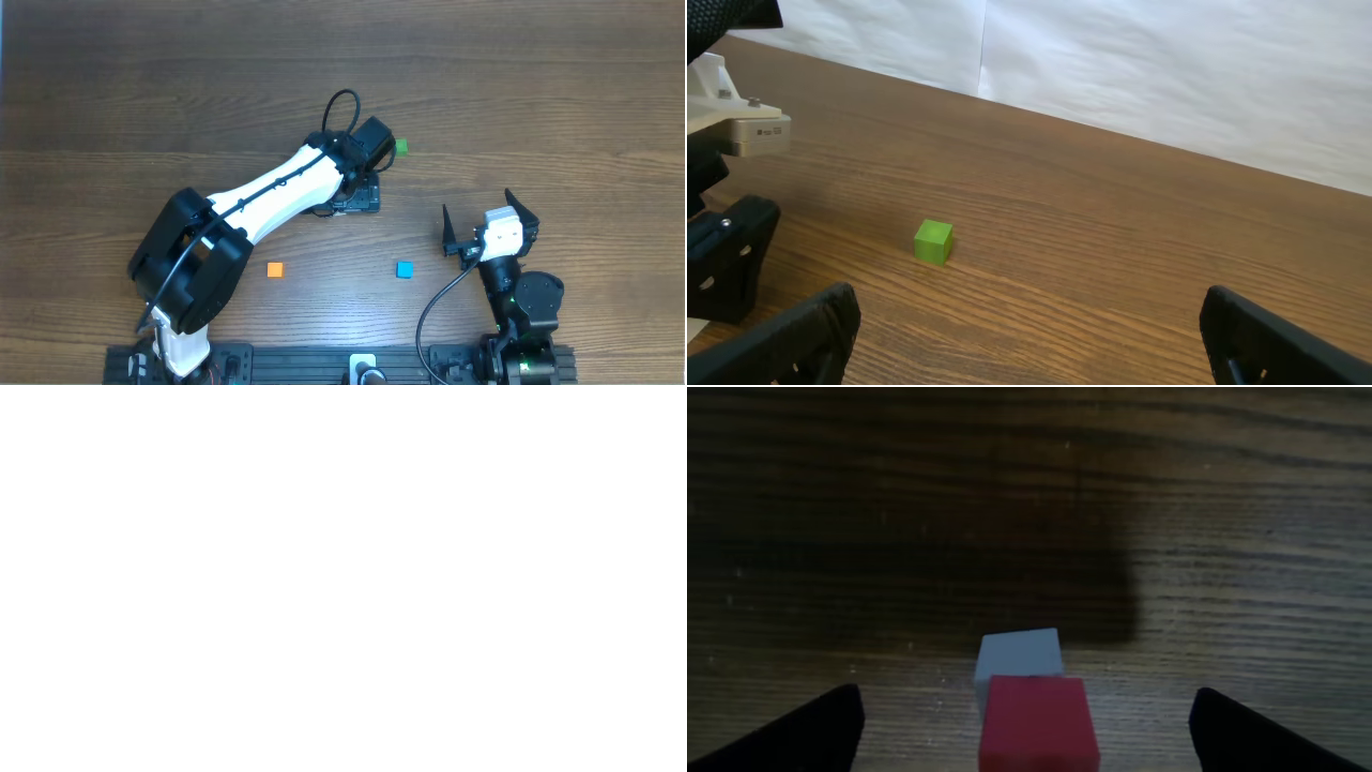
In the wrist camera image, the vertical offset of the pale grey cube at pixel (1018, 652) from the gripper's pointing line is 0.006 m up.
The red cube at pixel (1040, 723) lies roughly 0.020 m from the fingertips.
Moving straight along its axis, the tool tip reaches the level of the pale grey cube at pixel (1018, 652) after 0.017 m.
The lateral offset of the pale grey cube at pixel (1018, 652) from the gripper fingertips is 0.002 m left.
